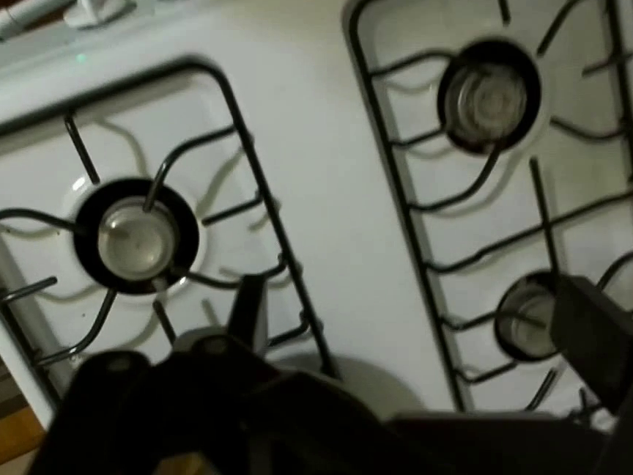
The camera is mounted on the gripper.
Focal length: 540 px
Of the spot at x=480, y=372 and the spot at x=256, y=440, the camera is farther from the spot at x=480, y=372.
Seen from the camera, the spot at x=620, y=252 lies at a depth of 54.4 centimeters.
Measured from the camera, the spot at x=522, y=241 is 52.4 centimeters away.
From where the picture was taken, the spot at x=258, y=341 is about 13.4 centimeters away.
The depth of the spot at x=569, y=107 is 48.6 centimeters.
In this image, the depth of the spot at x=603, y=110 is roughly 49.4 centimeters.
